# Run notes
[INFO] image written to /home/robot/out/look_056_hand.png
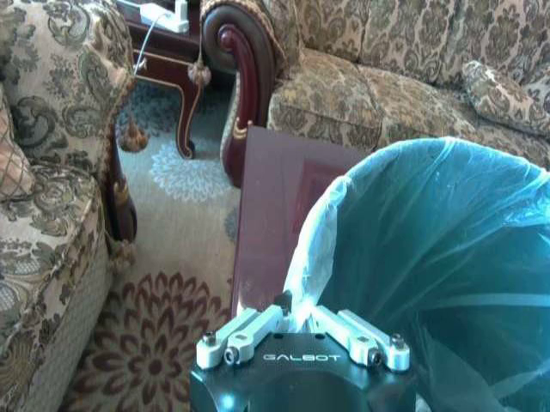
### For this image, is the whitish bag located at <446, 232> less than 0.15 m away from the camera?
No

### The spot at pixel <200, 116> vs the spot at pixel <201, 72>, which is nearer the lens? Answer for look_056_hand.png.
The spot at pixel <201, 72>

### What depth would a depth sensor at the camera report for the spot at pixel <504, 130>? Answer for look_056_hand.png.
Around 1.52 m

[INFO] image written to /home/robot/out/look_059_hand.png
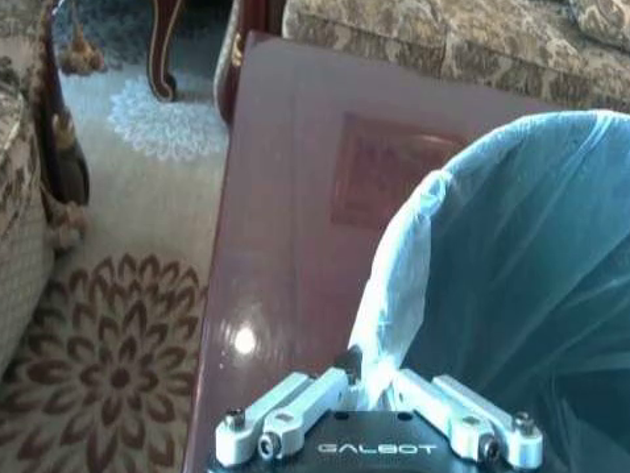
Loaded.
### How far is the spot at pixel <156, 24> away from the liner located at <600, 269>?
Around 1.52 m

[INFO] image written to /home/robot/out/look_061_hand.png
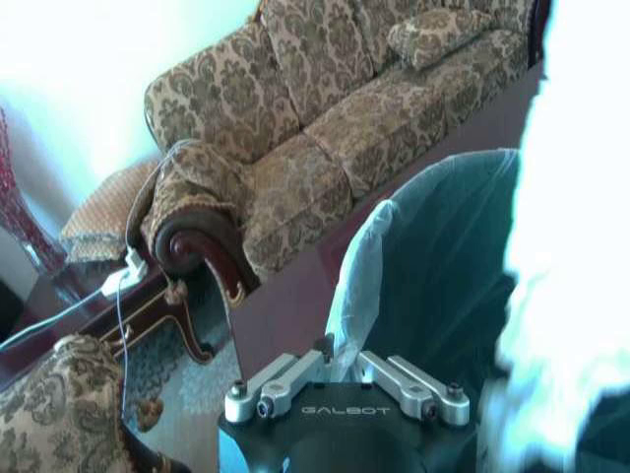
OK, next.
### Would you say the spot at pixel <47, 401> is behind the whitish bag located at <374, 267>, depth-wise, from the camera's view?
Yes

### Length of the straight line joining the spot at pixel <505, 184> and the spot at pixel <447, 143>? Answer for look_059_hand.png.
Around 0.69 m

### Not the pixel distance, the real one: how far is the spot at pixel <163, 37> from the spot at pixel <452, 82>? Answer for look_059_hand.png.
Around 0.99 m

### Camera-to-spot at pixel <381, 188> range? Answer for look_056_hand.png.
Around 0.20 m

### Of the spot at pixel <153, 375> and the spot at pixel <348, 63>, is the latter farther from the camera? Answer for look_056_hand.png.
Yes

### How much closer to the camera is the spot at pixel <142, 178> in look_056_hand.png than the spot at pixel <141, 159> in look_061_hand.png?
0.63 m

